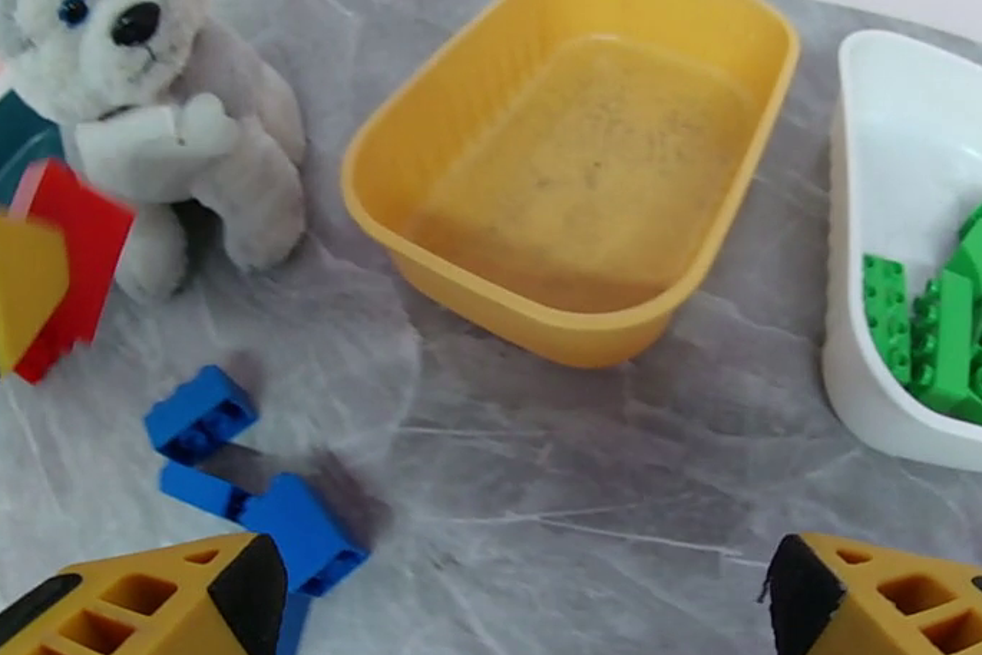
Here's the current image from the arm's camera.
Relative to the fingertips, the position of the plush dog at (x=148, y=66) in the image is higher.
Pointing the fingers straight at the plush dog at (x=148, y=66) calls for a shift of 14.7cm to the left and 7.0cm up.
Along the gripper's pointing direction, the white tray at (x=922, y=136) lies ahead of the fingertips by 26.5cm.
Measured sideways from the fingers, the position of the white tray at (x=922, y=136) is 25.7cm to the right.
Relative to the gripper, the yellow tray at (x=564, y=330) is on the right.
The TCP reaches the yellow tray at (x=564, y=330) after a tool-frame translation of 1.2cm to the right, 2.6cm down and 11.7cm forward.
